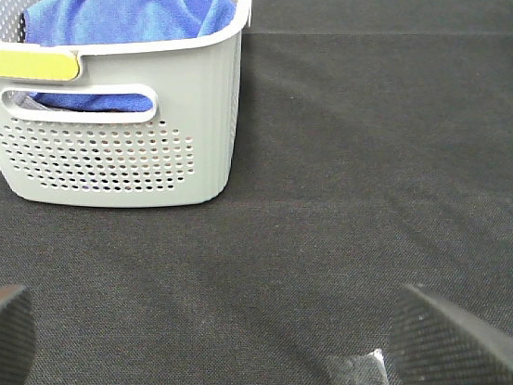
- How far to the left or right of where the gripper is pointing is the basket at pixel (114, 144)?
- left 8.5 cm
- How far should I advance the hand so its fingertips are level with the basket at pixel (114, 144)?
- 29.9 cm
